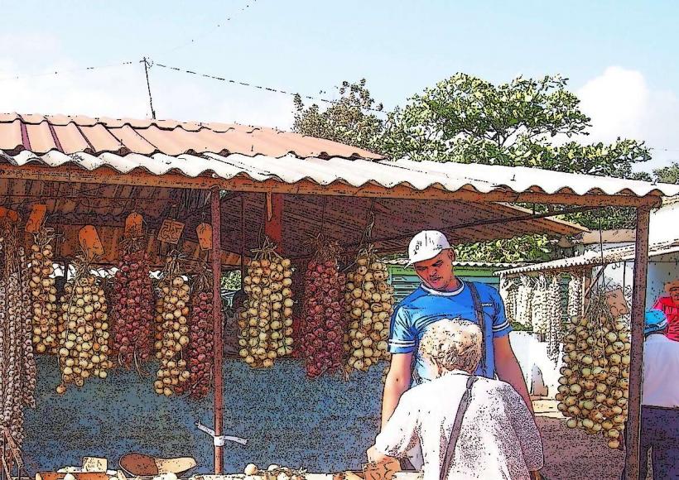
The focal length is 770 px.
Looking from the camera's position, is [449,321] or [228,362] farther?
[228,362]

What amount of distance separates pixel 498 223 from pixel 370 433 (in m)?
1.93

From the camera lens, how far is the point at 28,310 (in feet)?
15.6

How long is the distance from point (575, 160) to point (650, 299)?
4472 millimetres

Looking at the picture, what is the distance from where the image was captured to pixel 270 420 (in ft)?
18.3

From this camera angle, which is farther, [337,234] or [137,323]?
[337,234]

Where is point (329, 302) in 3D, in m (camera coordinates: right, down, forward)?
(-0.06, 0.41, 5.04)

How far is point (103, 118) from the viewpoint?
21.5 ft

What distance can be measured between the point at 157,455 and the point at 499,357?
2.82m

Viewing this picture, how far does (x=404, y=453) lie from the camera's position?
8.66ft

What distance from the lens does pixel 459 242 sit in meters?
7.41

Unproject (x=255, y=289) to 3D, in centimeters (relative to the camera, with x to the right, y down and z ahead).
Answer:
(-55, 32, 504)

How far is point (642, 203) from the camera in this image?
14.3 feet

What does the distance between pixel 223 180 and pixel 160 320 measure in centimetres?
151

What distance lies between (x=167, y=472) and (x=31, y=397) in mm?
1545

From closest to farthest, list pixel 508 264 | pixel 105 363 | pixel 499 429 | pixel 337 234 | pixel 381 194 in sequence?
pixel 499 429 < pixel 381 194 < pixel 105 363 < pixel 337 234 < pixel 508 264

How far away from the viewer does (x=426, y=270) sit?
3.76 meters

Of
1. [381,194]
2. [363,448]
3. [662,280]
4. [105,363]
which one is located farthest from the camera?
[662,280]

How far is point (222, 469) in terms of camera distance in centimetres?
409

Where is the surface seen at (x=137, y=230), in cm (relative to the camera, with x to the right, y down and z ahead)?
(-136, -6, 519)

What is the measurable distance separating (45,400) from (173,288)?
1325 millimetres

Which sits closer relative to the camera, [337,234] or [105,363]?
[105,363]

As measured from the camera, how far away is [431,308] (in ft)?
12.1
